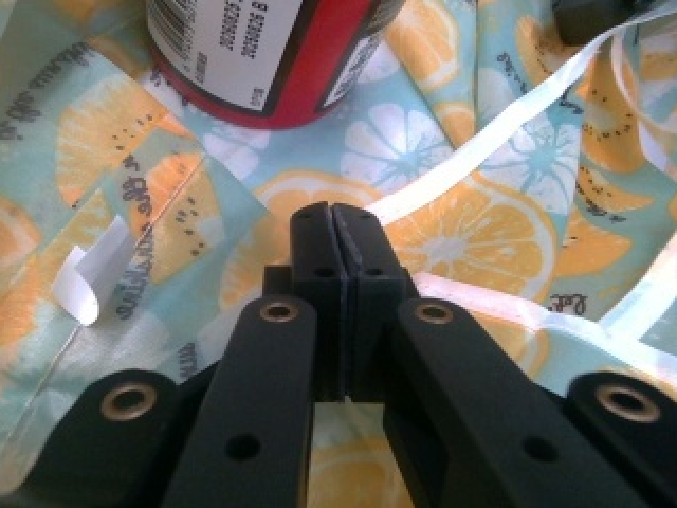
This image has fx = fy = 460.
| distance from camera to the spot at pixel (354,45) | 10.6 cm |
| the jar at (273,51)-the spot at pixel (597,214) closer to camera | the jar at (273,51) |
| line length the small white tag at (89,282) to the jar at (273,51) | 6.2 cm |
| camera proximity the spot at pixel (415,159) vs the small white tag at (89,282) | the small white tag at (89,282) |
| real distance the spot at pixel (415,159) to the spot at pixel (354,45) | 4.6 cm |
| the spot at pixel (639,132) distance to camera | 17.3 cm |
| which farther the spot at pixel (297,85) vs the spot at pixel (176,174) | the spot at pixel (297,85) |
